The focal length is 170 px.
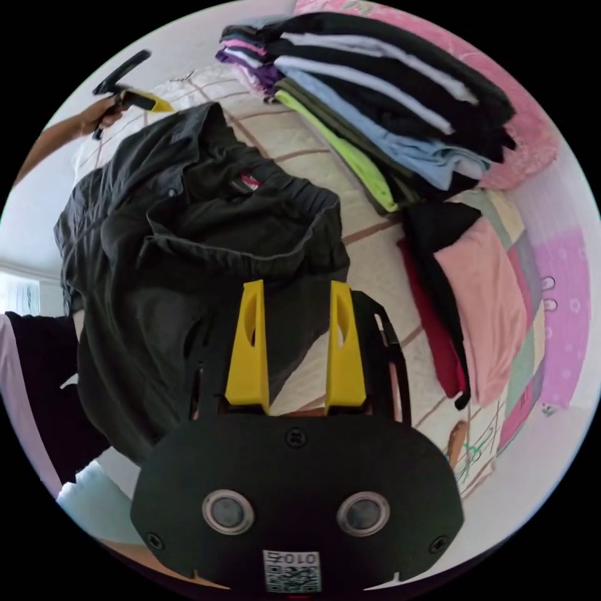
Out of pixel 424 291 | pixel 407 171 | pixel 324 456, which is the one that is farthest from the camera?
pixel 424 291

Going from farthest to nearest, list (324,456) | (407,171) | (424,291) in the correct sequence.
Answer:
(424,291) → (407,171) → (324,456)

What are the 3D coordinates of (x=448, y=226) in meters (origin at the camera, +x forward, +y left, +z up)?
(0.209, -0.244, 0.132)

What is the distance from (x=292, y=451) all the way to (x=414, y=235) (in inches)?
10.72

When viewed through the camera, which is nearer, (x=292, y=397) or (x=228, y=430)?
(x=228, y=430)

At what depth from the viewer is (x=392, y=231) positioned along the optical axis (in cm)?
29.2

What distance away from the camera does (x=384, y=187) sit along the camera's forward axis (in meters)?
0.24

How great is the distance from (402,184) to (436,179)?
0.06m

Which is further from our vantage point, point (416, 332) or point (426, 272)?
point (416, 332)

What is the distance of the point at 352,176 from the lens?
0.29 m

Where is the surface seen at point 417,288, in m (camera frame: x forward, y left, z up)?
(0.274, -0.209, 0.033)

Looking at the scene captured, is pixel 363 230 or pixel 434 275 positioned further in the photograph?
pixel 363 230

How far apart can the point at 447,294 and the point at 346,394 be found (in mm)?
248

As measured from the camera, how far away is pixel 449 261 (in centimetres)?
18.9

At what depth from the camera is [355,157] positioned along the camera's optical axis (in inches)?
9.06

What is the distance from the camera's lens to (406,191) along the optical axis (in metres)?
0.21

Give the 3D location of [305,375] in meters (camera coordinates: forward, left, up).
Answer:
(0.251, -0.007, -0.103)

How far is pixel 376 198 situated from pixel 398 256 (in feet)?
0.38

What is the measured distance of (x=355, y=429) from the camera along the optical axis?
0.05 metres

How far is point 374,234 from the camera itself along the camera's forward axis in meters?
0.28

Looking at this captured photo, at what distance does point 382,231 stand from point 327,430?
334mm

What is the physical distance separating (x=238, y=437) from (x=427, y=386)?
15.60 inches

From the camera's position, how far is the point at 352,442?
0.04m
